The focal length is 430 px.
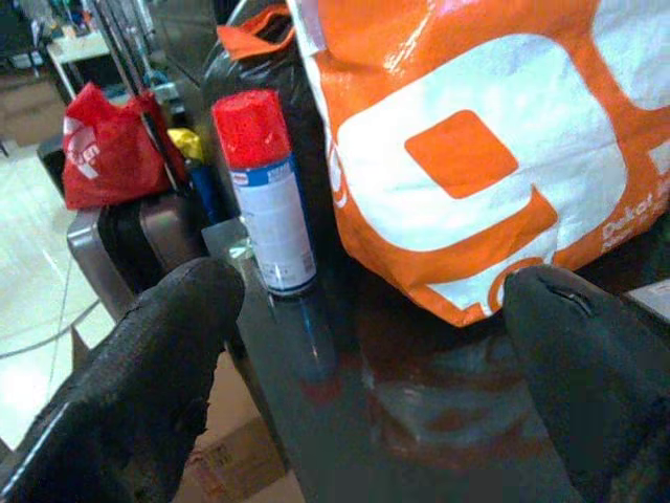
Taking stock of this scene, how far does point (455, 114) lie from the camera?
274mm

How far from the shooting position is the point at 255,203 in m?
0.37

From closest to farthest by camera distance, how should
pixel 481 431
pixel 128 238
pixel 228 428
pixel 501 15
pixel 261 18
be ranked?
1. pixel 501 15
2. pixel 481 431
3. pixel 261 18
4. pixel 228 428
5. pixel 128 238

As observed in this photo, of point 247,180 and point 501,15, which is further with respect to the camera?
point 247,180

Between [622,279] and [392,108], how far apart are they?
26.6cm

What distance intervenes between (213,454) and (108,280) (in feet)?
1.29

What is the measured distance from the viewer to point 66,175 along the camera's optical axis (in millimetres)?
827

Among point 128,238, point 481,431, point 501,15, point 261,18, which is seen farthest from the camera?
point 128,238

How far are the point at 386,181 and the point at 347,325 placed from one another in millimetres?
146

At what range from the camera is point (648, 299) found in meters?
0.36

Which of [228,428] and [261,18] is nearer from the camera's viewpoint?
[261,18]

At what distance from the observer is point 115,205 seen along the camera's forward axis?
862mm

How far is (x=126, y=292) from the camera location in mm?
855

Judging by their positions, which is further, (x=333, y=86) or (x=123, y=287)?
(x=123, y=287)

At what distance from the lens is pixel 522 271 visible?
0.09 m

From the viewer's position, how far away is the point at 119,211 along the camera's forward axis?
850 mm

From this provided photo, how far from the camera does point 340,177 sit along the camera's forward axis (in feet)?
1.14

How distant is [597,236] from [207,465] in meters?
0.66

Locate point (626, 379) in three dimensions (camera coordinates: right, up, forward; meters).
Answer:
(0.042, -0.019, 0.063)

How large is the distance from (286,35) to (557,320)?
0.40m

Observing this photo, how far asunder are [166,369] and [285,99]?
1.182 feet

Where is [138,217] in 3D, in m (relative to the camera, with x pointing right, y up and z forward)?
(-0.386, 0.069, 0.831)

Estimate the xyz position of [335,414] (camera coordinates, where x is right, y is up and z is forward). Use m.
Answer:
(-0.001, -0.120, 0.320)
